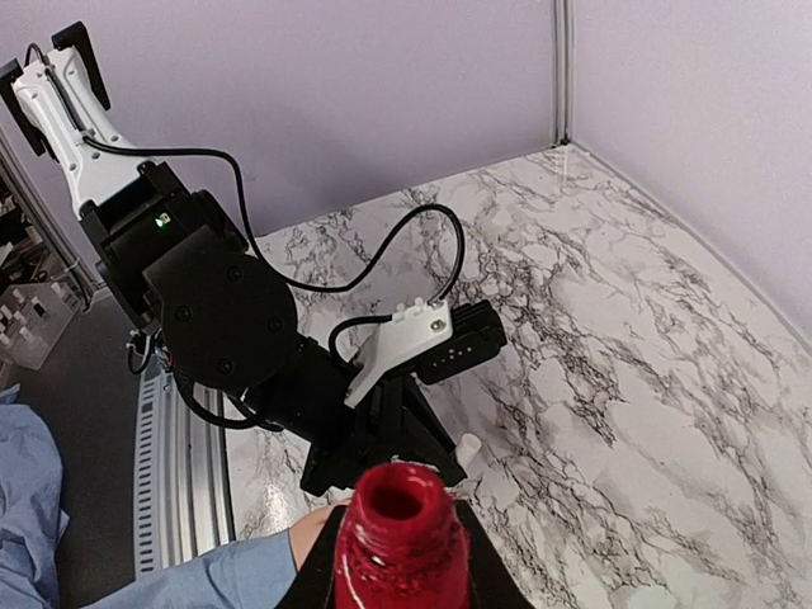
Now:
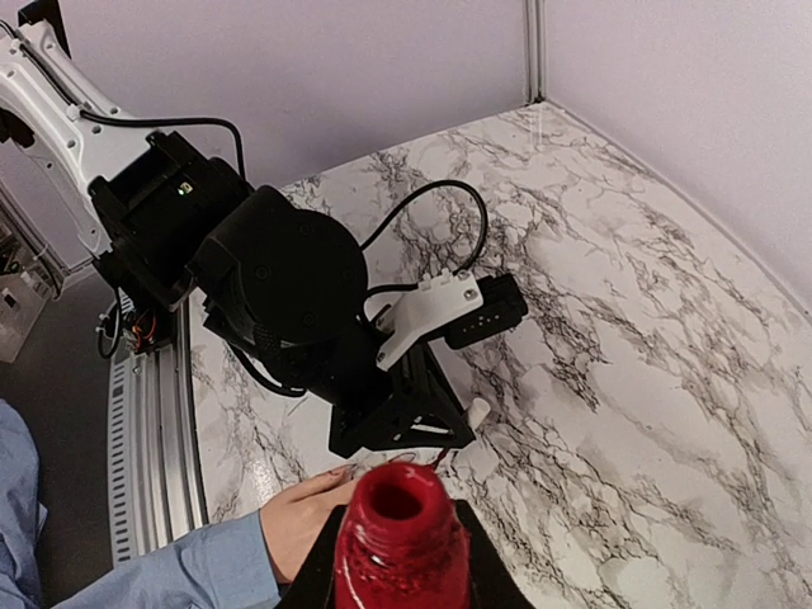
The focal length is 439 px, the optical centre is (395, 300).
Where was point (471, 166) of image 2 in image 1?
[499, 207]
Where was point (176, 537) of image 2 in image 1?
[202, 552]
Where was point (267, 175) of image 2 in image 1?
[299, 205]
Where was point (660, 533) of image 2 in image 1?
[669, 563]
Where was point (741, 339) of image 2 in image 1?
[752, 380]
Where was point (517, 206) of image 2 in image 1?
[543, 247]
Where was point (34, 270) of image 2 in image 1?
[64, 281]
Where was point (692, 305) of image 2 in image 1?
[706, 347]
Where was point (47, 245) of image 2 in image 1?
[79, 258]
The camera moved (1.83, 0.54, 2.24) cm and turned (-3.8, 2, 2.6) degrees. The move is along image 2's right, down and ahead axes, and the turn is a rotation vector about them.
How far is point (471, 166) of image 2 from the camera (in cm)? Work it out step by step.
Match in image 1: (499, 207)
Lens distortion: small
With the camera's turn undone = (499, 207) rotated by (3.8, -2, -2.6) degrees = (480, 173)
Disparity in x = 480 - 471 = 9 px, too small to triangulate
Depth by eye ≈ 65.3 cm
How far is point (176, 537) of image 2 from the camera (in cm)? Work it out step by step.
Match in image 1: (202, 552)
Lens distortion: too large to triangulate
Depth by eye ≈ 35.6 cm
